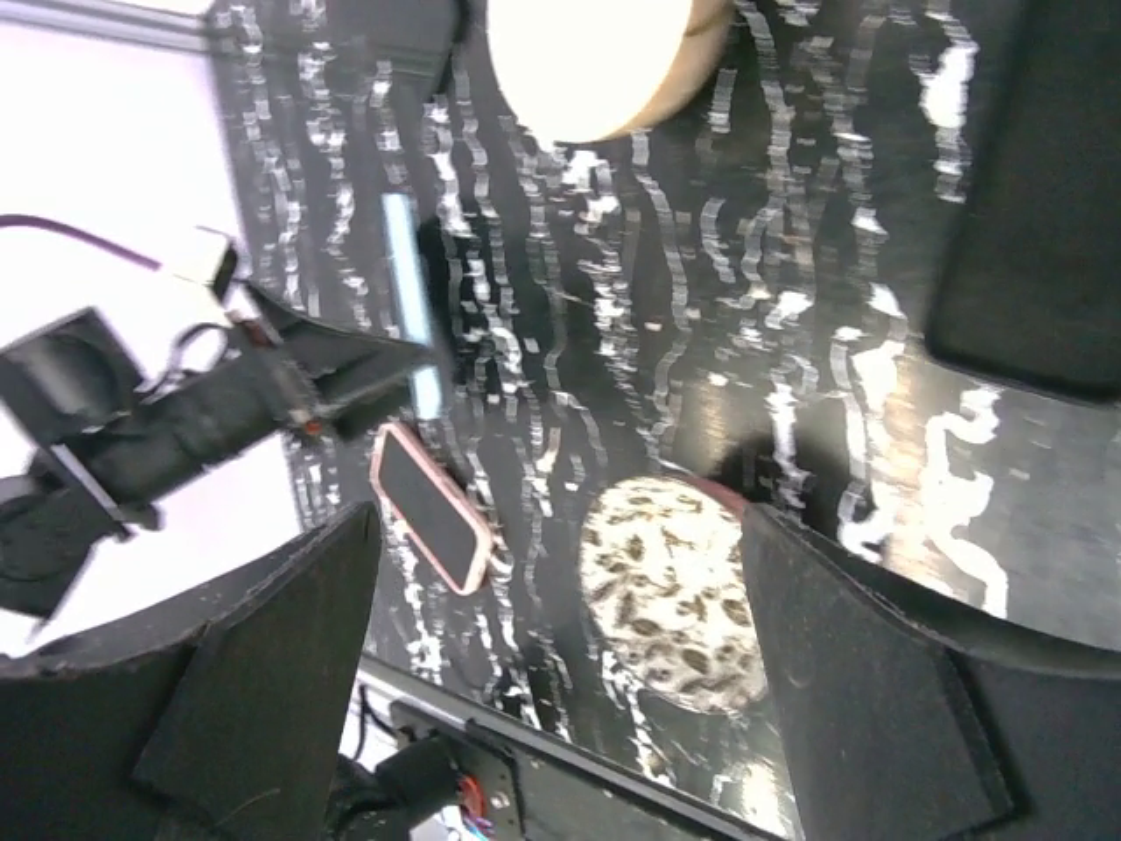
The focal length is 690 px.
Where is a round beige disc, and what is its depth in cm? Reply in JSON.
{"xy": [589, 70], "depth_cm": 29.2}
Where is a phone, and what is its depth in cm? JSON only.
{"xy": [449, 535], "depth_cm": 54.6}
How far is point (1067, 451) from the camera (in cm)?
24.9
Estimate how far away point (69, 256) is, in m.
0.686
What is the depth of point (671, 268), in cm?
36.1
